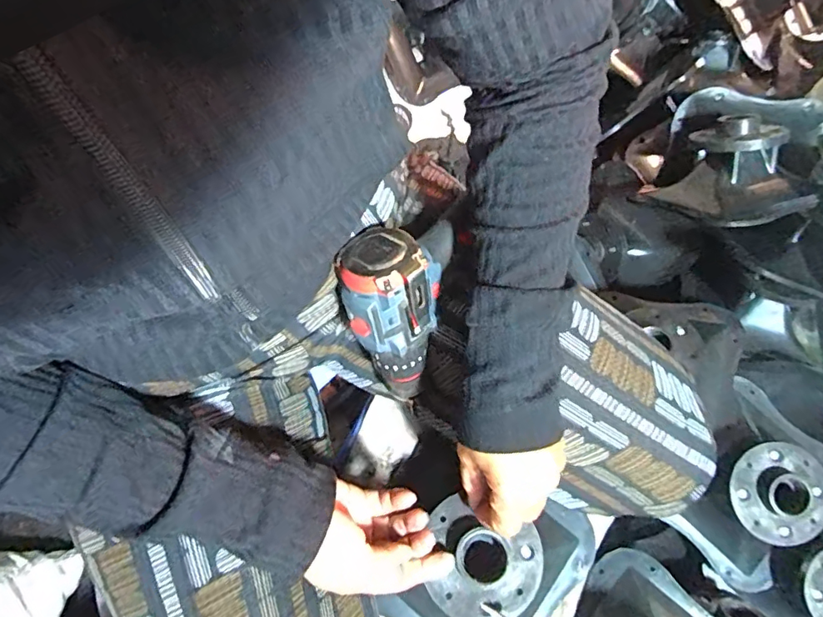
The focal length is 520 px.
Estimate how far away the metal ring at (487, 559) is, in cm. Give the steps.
Edge pixels: (480, 526), (480, 585)
Real size ≈ 4.6 cm
Size in pixels = 585 - 526 = 59 px
Depth = focal length * real size / size in pixels = 520 * 4.6 / 59 = 40.5 cm
